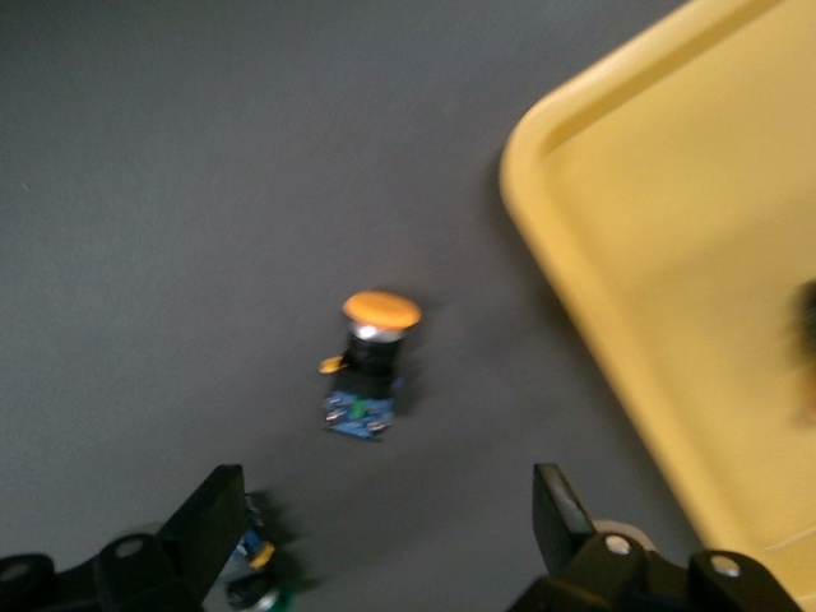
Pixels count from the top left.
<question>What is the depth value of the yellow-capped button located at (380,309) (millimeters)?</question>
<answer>262 mm</answer>
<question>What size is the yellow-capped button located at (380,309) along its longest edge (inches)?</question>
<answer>1.6 in</answer>
